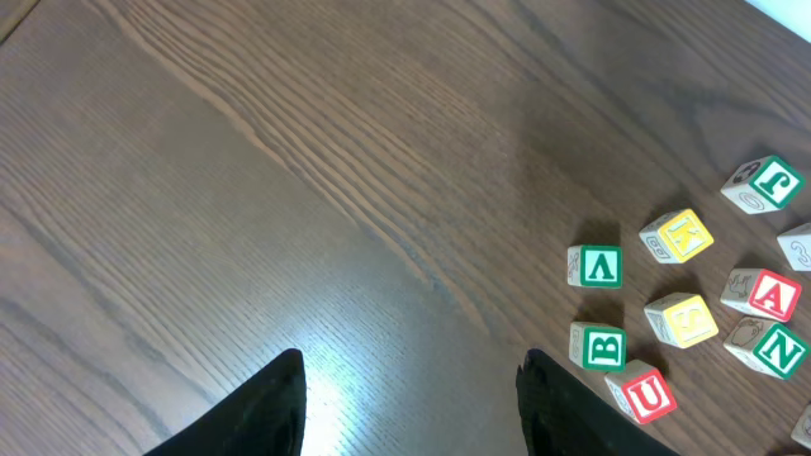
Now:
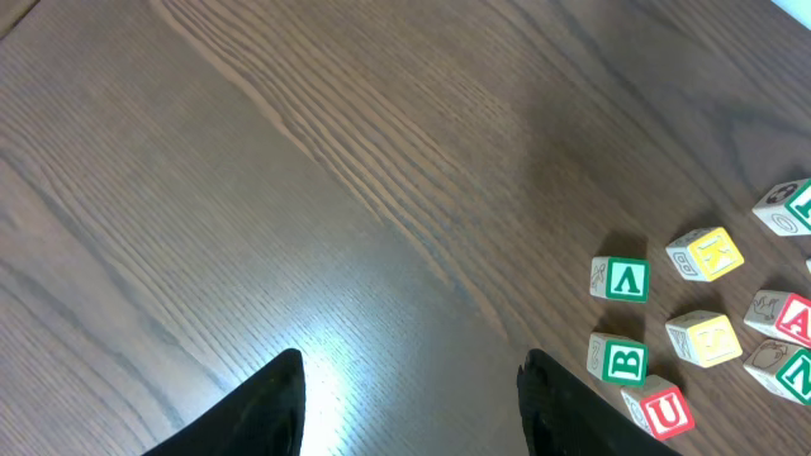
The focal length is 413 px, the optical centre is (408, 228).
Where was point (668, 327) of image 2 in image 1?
[646, 311]
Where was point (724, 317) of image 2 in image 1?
[698, 297]
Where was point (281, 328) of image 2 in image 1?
[266, 338]
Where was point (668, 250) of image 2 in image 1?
[641, 235]
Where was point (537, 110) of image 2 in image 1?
[504, 107]
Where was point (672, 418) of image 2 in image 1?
[654, 401]
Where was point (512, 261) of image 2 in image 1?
[489, 256]
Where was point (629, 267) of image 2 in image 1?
[601, 255]
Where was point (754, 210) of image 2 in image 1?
[722, 191]
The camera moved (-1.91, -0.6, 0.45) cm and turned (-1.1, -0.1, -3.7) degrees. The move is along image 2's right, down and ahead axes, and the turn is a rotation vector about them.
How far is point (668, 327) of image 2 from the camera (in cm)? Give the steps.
Match in image 1: (646, 311)
Lens distortion: small
Without the rotation = (646, 311) rotated by (1.1, 0.1, 3.7) degrees = (640, 318)
Parallax in x = 640 - 668 = -28 px
Pixels from centre = 640 - 408 = 232 px
Depth = (focal length * move right - pixels from centre * move ahead) / parallax = (413 * (-1.91) - 232 * 0.45) / (-28) = (-788.83 - 104.4) / (-28) = -893.23 / (-28) = 31.9 cm
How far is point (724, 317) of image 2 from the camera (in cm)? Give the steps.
Match in image 1: (698, 297)
Lens distortion: small
Without the rotation = (698, 297) rotated by (1.1, 0.1, 3.7) degrees = (693, 307)
Parallax in x = 693 - 724 = -31 px
Pixels from centre = 693 - 408 = 285 px
Depth = (focal length * move right - pixels from centre * move ahead) / parallax = (413 * (-1.91) - 285 * 0.45) / (-31) = (-788.83 - 128.25) / (-31) = -917.08 / (-31) = 29.6 cm
